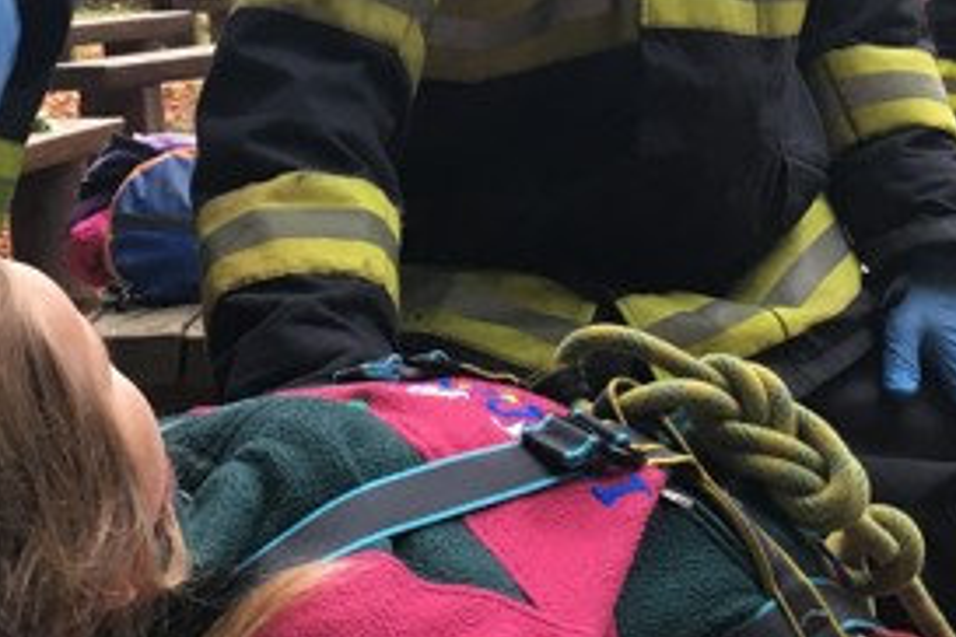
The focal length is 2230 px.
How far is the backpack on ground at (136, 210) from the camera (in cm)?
335.7
